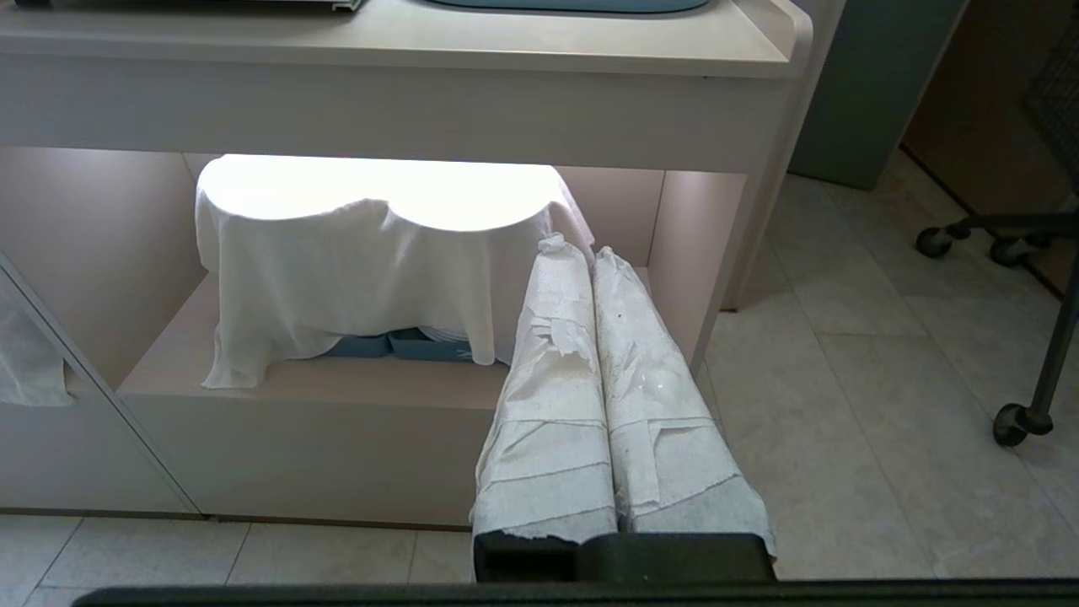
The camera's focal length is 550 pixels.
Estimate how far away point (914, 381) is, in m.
1.390
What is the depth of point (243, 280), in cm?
77.8
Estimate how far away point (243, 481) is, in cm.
97.7
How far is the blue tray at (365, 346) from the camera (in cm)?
86.2
